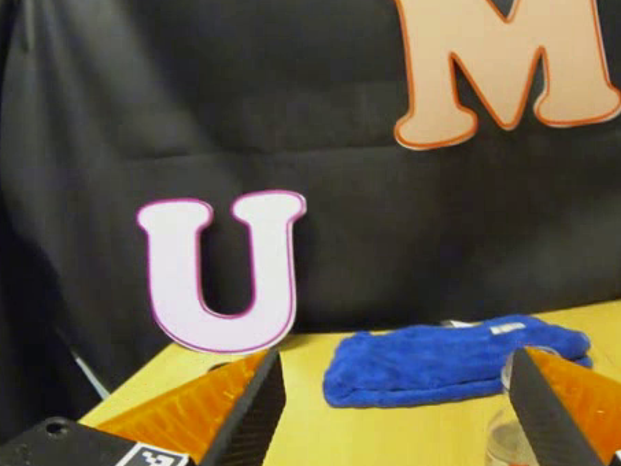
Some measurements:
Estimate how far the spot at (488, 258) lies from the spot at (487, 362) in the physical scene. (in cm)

19.8

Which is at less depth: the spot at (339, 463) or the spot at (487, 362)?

spot at (339, 463)

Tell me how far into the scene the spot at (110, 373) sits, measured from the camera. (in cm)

83.0

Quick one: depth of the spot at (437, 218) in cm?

62.1

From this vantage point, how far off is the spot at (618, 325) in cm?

52.2

